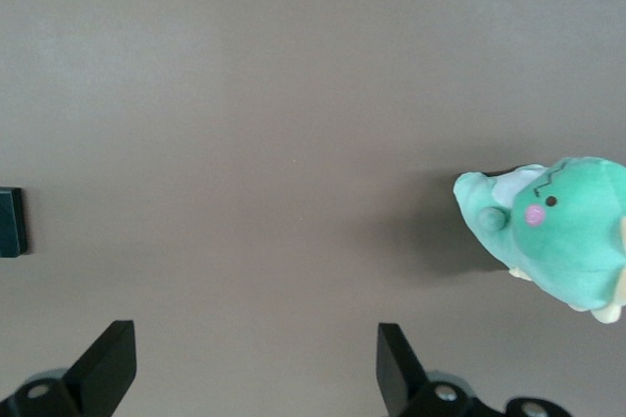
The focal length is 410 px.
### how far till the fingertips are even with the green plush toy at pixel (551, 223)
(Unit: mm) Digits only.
155

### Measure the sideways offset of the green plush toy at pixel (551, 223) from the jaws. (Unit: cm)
right 21.8

